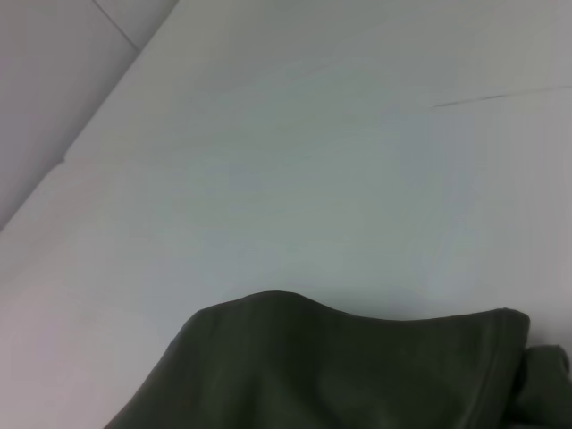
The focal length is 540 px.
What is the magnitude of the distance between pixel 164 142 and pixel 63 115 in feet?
0.995

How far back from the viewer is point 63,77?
2.635 feet

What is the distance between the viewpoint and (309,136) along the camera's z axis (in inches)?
17.06

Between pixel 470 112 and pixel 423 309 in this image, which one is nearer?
pixel 423 309

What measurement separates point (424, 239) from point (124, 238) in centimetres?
30.6

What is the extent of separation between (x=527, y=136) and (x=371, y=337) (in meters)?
0.146

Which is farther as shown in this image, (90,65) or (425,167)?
(90,65)

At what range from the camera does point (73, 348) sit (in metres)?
0.436

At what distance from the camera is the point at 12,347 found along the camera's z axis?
1.625 feet

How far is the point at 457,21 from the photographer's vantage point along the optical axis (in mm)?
418

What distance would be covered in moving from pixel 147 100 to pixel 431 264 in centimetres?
52.0

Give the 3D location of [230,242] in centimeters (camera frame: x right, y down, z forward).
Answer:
(-4.5, 1.9, 40.4)

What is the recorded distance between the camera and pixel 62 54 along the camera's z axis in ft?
2.622

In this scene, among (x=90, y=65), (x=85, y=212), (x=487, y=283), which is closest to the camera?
(x=487, y=283)

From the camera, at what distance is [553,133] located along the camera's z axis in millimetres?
297

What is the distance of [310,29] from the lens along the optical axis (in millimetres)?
559

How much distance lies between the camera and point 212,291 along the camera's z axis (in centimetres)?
37.9

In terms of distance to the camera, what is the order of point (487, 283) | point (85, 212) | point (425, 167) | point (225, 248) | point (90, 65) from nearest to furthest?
1. point (487, 283)
2. point (425, 167)
3. point (225, 248)
4. point (85, 212)
5. point (90, 65)

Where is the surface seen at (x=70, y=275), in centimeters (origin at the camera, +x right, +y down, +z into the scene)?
(-21.0, 5.6, 51.9)

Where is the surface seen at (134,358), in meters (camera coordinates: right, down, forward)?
(-0.109, 0.099, 0.381)

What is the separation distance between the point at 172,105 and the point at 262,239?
324 millimetres

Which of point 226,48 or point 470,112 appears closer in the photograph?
point 470,112

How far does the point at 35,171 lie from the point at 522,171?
693 mm
